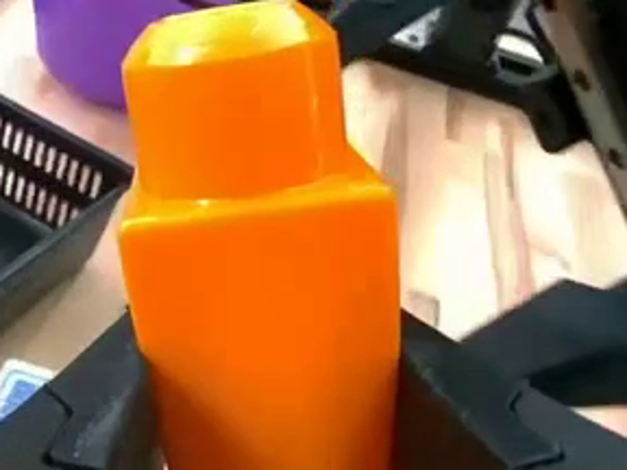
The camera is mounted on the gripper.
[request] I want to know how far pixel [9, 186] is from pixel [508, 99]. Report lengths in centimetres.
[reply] about 43.0cm
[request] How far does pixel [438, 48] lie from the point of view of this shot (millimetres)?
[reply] about 608mm
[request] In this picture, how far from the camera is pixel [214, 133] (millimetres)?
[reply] about 77mm
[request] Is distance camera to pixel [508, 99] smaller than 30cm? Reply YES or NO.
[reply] NO
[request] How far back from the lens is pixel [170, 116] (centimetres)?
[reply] about 7.8cm
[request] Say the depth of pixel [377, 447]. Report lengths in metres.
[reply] about 0.089m
